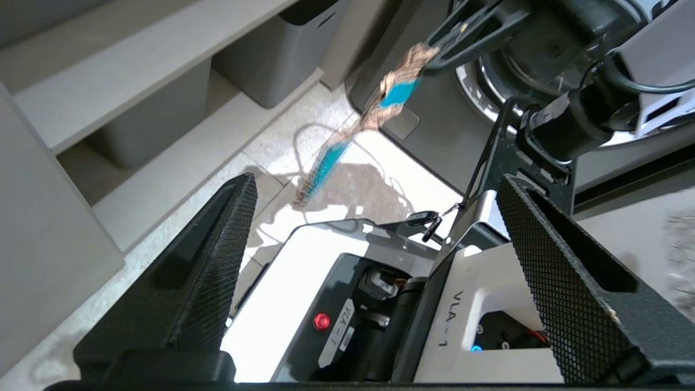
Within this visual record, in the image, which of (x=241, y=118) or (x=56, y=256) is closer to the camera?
(x=56, y=256)

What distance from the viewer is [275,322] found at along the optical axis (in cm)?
56.1

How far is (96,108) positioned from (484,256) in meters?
0.457

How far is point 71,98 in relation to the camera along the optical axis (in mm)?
397

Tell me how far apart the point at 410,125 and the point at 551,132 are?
0.610 metres

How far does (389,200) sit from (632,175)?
618mm

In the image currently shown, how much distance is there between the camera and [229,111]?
94.5 centimetres

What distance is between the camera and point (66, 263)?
0.498 m

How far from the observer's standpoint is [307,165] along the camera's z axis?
1.015m

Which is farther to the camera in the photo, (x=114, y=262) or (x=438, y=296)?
(x=114, y=262)

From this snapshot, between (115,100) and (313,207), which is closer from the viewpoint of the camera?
(115,100)

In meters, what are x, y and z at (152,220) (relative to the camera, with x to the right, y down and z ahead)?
(-0.423, 0.046, 0.765)

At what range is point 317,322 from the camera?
568 millimetres

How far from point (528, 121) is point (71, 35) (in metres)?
0.586

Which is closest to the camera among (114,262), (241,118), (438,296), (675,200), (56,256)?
(675,200)

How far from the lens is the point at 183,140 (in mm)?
863

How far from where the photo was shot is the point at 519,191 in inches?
4.47

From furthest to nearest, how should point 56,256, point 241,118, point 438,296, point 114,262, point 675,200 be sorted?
point 241,118 → point 114,262 → point 56,256 → point 438,296 → point 675,200

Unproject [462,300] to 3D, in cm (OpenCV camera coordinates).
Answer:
(10.9, 9.6, 33.5)

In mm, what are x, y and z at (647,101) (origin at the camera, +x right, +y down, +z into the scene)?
(295, -96, 343)

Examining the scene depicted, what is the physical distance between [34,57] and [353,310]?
552mm

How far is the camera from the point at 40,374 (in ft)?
2.052

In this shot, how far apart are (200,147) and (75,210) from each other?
1.518 feet
